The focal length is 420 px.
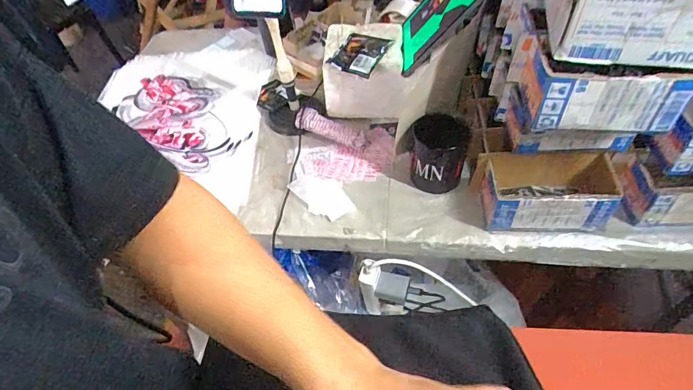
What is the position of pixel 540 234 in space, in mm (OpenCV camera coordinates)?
(271, 55, 582)

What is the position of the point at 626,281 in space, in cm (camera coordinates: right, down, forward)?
(51.3, 15.8, 76.3)

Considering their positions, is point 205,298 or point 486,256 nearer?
point 205,298

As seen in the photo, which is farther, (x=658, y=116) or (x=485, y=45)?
(x=485, y=45)

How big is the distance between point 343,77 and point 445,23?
0.592ft

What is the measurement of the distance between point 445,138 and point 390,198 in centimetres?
12.6

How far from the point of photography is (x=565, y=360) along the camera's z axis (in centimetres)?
35.7

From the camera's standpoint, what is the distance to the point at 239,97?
0.860m

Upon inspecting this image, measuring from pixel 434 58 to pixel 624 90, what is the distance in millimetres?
253

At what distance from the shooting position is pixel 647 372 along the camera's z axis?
1.146 feet

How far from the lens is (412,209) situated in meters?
0.636

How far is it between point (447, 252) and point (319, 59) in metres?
0.456

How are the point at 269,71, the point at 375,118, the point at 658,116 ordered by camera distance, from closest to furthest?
the point at 658,116 → the point at 375,118 → the point at 269,71

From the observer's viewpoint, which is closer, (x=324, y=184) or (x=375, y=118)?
(x=324, y=184)

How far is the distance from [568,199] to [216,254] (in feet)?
1.442

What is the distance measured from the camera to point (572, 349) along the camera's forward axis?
0.361 metres

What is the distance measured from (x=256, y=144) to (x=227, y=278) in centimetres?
51.5

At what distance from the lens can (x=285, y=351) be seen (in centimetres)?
26.9

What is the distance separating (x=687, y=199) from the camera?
1.747 feet

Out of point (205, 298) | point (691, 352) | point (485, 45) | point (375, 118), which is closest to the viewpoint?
point (205, 298)

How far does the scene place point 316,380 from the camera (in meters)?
0.260

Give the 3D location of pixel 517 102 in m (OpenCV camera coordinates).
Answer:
(0.234, -0.126, 0.571)

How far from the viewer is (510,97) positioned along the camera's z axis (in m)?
0.565
